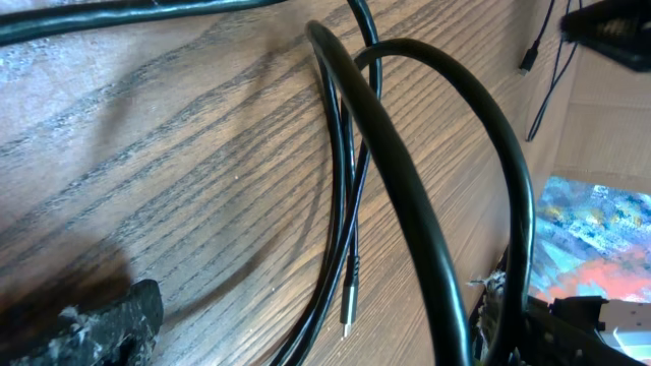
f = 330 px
Query: How far does the TCP still need to travel forward to reach the level of the small plug seen at [351, 281], in inches? Answer in a sentence.
Result: Depth-wise, along the approach, the small plug seen at [351, 281] lies in front of the fingers by 2.8 inches.
Query: Does the small plug seen at [351, 281] appear on the left or right relative to the tool tip? Answer in a sentence.
Result: In this image, the small plug seen at [351, 281] sits on the gripper's right.
